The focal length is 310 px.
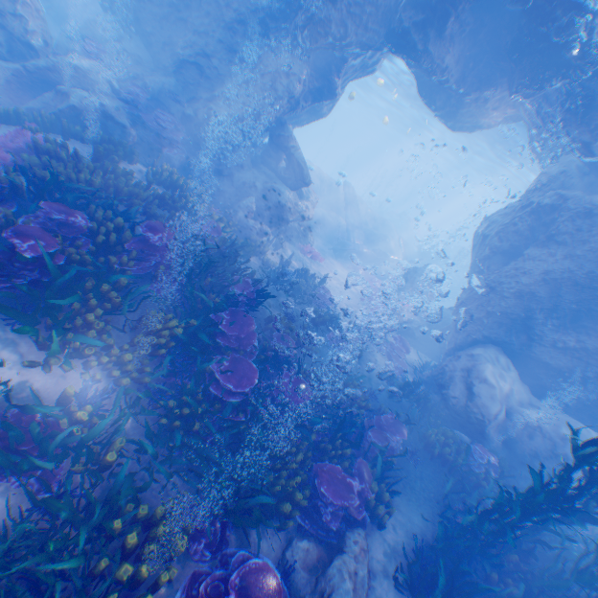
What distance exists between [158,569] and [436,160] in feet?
211

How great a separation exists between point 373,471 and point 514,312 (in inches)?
335

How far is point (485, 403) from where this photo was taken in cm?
1009

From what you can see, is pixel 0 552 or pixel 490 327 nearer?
pixel 0 552

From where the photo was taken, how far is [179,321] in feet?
23.0

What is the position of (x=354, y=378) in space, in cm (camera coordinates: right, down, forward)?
(204, 294, 1129)

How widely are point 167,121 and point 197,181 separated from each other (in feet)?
8.38

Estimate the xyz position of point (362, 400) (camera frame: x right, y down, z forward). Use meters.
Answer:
(2.03, 3.23, 9.72)

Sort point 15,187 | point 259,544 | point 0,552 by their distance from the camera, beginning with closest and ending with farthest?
point 0,552 → point 259,544 → point 15,187

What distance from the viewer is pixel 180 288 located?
7153 millimetres

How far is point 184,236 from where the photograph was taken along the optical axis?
910 cm

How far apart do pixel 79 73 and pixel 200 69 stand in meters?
4.78

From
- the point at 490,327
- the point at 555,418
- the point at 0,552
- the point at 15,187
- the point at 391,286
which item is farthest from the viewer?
the point at 391,286

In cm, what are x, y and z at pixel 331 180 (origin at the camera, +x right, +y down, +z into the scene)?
(300, -1101, 2871)

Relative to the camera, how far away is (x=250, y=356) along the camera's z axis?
802 centimetres

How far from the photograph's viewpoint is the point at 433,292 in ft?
58.8

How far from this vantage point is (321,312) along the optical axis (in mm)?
12661

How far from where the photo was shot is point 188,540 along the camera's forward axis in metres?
4.98

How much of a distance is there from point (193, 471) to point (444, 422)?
29.6 ft

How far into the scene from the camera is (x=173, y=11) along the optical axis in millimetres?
13678

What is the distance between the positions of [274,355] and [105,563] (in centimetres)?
573

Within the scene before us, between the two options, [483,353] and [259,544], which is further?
[483,353]
